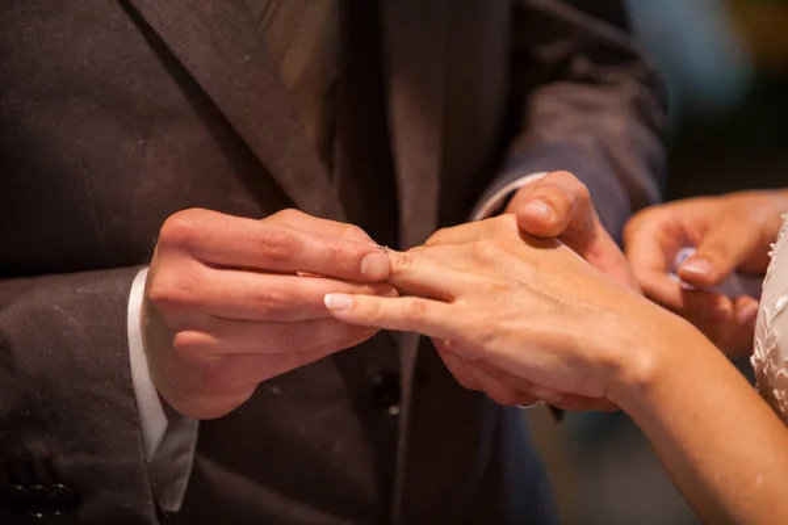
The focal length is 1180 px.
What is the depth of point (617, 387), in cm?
48.9
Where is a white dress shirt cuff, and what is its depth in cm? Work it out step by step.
Location: (158, 418)
Edge pixels: (134, 278), (179, 507)
Size in the image = √((179 − 134)² + (507 − 278)²) = 233 px
Real size ≈ 11.0 cm
Depth = focal length × real size / size in the image = 1180 × 11.0 / 233 = 55.7 cm
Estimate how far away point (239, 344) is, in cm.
47.2
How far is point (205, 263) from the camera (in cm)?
46.5
